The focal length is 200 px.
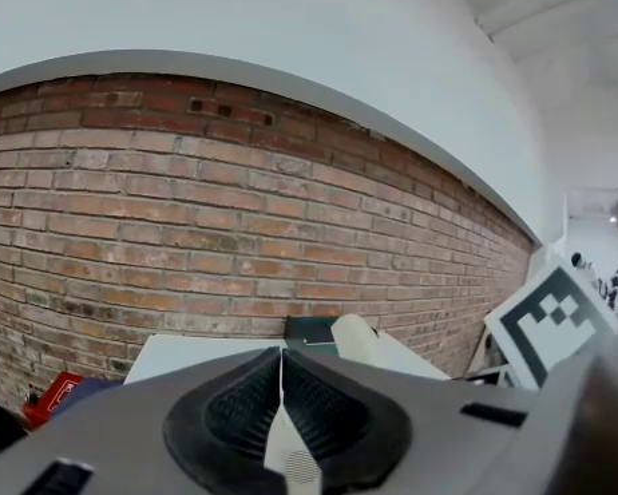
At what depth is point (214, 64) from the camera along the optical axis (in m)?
0.326

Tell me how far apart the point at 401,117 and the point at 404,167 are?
23.5cm

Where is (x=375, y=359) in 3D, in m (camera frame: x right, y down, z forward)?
(0.063, 0.102, 0.171)

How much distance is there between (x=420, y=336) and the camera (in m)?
0.892

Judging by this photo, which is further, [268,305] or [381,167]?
[381,167]

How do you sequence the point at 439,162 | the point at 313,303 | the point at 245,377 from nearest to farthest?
1. the point at 245,377
2. the point at 313,303
3. the point at 439,162

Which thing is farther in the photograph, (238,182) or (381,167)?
(381,167)

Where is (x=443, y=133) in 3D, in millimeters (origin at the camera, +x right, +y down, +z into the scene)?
(466, -384, 584)

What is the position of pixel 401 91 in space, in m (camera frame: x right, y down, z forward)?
(0.286, -0.456, 0.494)

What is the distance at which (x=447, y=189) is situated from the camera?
0.829m

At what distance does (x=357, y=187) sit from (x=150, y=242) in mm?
621

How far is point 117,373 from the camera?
0.396m

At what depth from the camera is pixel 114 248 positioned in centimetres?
37.7

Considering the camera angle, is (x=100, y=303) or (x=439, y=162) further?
(x=439, y=162)

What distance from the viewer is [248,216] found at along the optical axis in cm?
50.9

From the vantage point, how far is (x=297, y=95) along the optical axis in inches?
17.68

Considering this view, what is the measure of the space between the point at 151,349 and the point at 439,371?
801 mm

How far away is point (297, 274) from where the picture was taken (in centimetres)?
58.7

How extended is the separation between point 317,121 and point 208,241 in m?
0.470

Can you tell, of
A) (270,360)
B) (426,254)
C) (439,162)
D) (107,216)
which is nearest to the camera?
(270,360)

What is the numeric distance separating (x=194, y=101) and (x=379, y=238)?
2.308ft

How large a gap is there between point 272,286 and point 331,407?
19.94 inches

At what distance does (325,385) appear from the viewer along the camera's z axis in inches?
2.86
